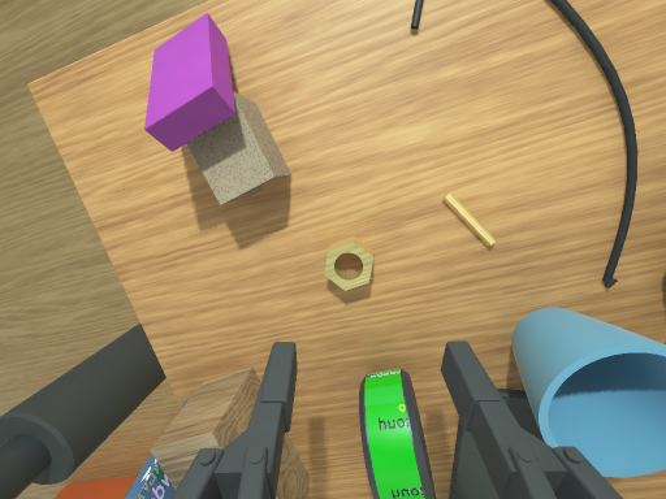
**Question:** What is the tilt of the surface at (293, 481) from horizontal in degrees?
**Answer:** 90

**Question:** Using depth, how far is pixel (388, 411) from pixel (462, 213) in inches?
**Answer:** 5.4

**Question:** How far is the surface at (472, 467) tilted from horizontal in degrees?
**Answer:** 0

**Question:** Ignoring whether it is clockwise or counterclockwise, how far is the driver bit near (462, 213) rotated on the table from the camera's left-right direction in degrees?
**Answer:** 44

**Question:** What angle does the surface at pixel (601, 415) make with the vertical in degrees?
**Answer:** 12

